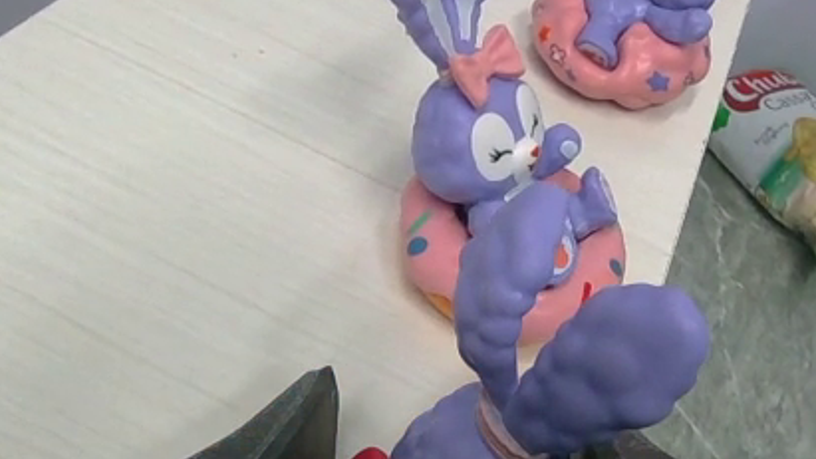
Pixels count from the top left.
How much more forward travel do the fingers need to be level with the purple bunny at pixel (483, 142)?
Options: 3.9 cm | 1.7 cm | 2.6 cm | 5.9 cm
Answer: 5.9 cm
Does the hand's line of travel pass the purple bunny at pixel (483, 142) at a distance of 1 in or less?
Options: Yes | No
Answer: Yes
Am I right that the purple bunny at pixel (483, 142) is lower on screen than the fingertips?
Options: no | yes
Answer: no
